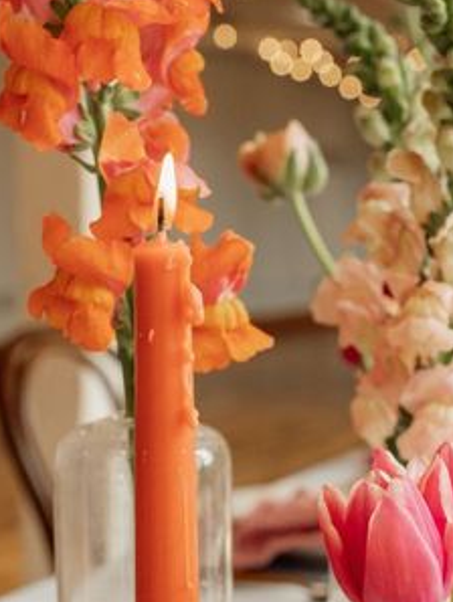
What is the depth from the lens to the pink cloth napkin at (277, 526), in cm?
153.0
